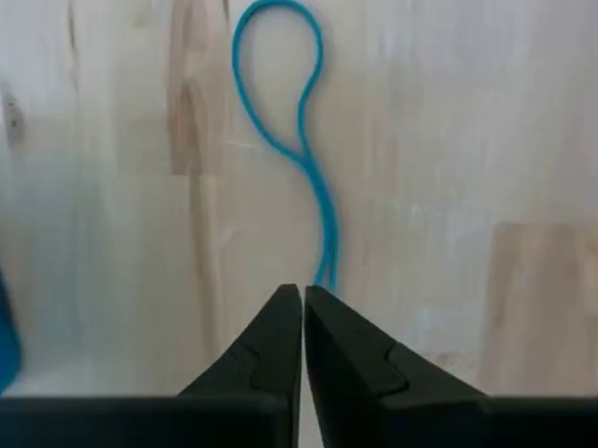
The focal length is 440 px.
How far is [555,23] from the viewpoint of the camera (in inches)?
5.39

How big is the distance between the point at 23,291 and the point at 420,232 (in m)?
0.157

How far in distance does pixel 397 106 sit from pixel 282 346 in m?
0.099

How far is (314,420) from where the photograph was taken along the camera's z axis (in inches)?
6.82

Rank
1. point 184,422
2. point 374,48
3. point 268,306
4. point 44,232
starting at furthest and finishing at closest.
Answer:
1. point 44,232
2. point 374,48
3. point 268,306
4. point 184,422

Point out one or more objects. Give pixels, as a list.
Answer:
- teal band (296, 102)

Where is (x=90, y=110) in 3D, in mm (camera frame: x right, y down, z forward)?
(-75, -41, 153)

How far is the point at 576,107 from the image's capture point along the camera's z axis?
141 mm

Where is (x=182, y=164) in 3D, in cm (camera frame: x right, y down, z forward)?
(-4.2, -2.1, 15.5)

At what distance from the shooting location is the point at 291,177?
153mm

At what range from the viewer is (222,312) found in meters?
0.166

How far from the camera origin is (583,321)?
0.512 feet

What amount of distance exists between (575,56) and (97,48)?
0.153m

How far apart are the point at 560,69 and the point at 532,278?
0.067 meters

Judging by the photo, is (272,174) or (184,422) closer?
(184,422)

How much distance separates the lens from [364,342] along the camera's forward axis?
76 millimetres

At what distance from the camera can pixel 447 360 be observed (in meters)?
0.163
